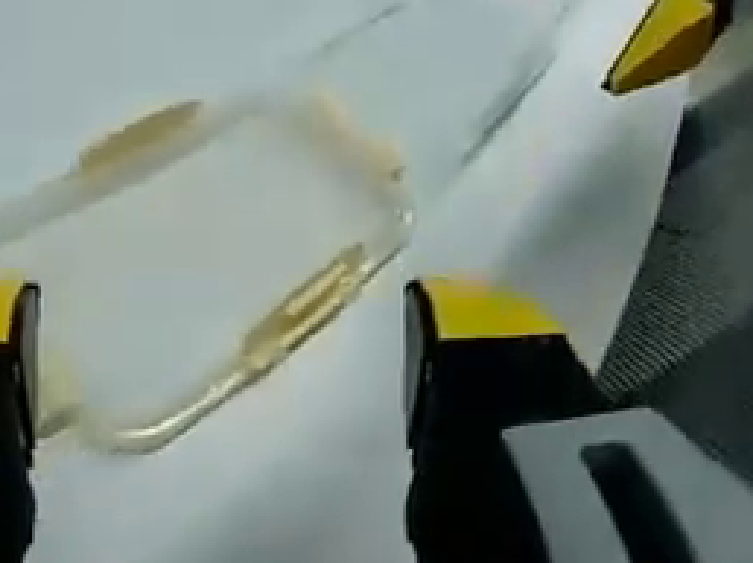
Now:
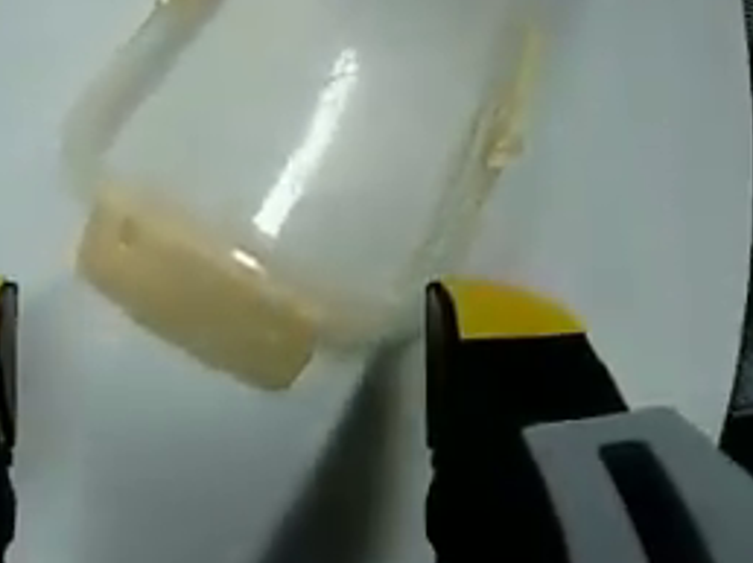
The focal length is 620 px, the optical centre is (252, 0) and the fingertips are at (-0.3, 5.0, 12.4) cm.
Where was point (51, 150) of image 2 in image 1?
out of view
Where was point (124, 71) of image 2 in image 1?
[22, 209]
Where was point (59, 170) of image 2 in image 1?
out of view
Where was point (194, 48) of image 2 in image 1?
[76, 216]
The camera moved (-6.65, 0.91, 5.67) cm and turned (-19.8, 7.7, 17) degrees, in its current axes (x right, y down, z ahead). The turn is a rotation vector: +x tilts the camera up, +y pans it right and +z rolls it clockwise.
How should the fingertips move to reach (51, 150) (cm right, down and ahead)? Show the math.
Same point in image 1: out of view, so can't triangulate
Depth by eye: about 16.1 cm
Right of the camera: about -5.6 cm
Down from the camera: about 4.1 cm
Offset = (right, down, depth) - fingertips = (-5.6, 4.1, 16.1) - (-0.3, 5.0, 12.4) = (-5.3, -0.9, 3.7) cm
Between the fingers? no
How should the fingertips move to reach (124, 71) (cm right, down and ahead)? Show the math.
Same point in image 1: (22, 209)
Lens distortion: too large to triangulate
Depth by eye: about 17.9 cm
Right of the camera = (x - centre x) * depth / focal length = (124 - 252) * 17.9 / 620 = -3.7 cm
Down from the camera = (y - centre y) * depth / focal length = (71 - 0) * 17.9 / 620 = 2.0 cm
Offset = (right, down, depth) - fingertips = (-3.7, 2.0, 17.9) - (-0.3, 5.0, 12.4) = (-3.4, -3.0, 5.5) cm
Between the fingers? no
